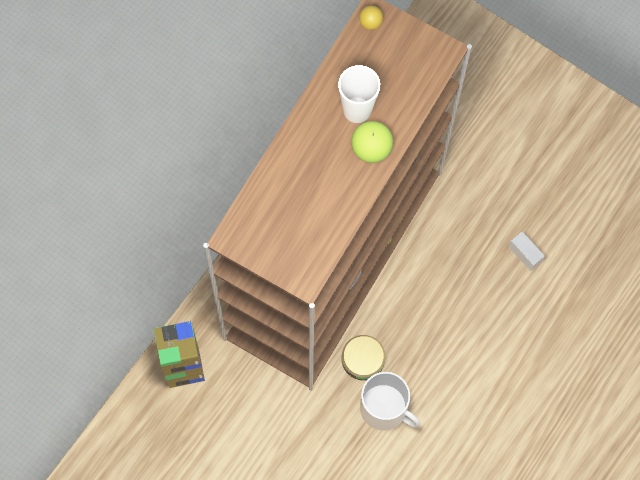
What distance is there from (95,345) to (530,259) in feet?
4.131

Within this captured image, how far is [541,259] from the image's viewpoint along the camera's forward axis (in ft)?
10.557

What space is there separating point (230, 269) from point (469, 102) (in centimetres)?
83.1

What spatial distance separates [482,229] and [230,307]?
56.2cm

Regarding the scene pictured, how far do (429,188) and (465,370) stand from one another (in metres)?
0.378

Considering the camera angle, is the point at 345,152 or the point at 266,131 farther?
the point at 266,131

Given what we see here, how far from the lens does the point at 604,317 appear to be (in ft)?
10.572

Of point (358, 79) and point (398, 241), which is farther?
point (398, 241)

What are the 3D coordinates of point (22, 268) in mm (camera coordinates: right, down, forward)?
(-739, 71, 4045)

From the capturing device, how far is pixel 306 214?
8.568 feet

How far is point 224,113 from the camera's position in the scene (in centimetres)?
417.0

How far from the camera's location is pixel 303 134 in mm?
2652

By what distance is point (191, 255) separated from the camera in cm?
405.9

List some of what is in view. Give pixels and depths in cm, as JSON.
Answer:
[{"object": "mug", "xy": [386, 402], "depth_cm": 316.5}, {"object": "ball", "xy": [371, 17], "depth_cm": 267.2}]

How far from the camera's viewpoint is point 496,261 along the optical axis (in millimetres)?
3255

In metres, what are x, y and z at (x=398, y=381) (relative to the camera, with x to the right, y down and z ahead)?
(0.149, 0.269, 3.100)

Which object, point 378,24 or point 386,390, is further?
point 386,390

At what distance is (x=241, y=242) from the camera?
8.521 feet
